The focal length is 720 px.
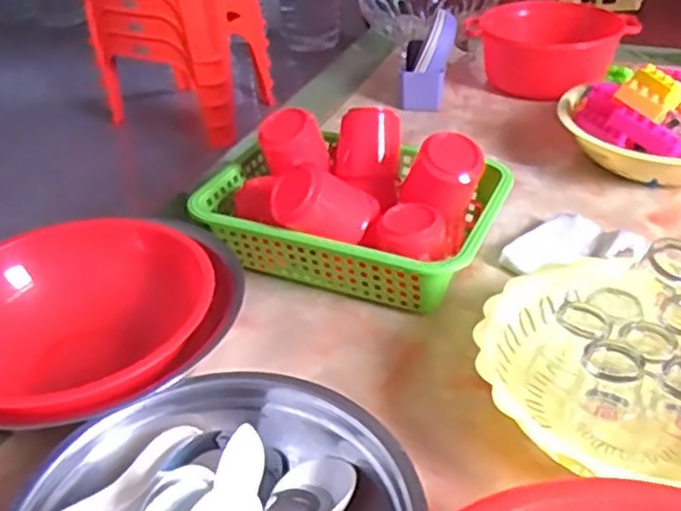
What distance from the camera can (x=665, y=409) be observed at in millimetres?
535

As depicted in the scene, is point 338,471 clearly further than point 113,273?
No

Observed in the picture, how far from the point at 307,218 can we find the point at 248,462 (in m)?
0.26

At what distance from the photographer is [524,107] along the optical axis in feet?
3.65

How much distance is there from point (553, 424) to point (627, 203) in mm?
385

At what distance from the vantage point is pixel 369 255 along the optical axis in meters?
0.68

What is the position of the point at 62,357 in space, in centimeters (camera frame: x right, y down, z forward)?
(-26.3, 9.6, 67.4)

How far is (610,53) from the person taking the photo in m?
1.10

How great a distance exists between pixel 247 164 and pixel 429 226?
0.819 feet

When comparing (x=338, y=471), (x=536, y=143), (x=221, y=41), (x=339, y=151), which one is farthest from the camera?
(x=221, y=41)

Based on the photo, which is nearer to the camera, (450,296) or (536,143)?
(450,296)

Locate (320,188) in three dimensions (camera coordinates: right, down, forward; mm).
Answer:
(-19, -64, 683)

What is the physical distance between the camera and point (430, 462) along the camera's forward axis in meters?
0.56

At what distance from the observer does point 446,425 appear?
59.6 cm

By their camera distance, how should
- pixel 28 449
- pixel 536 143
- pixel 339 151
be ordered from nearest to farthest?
pixel 28 449 < pixel 339 151 < pixel 536 143

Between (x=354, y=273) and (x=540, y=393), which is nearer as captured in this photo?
(x=540, y=393)

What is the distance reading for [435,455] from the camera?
1.859 ft

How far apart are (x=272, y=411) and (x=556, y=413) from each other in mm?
232

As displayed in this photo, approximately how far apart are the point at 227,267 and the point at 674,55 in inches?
37.96

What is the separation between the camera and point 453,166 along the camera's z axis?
2.315 ft

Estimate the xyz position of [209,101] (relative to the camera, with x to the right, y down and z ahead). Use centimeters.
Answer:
(-38.3, -44.9, 209.7)

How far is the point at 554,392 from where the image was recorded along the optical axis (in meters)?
0.60

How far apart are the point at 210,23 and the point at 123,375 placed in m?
1.64
